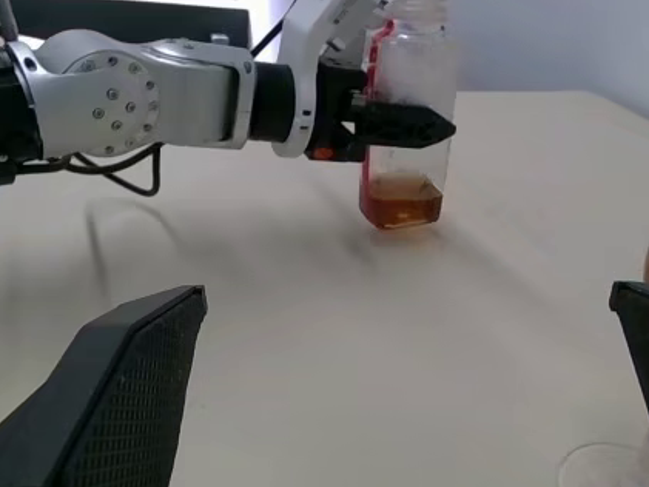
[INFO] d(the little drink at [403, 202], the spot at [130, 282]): 200 mm
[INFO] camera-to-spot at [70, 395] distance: 67 mm
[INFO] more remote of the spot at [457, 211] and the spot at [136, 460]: The spot at [457, 211]
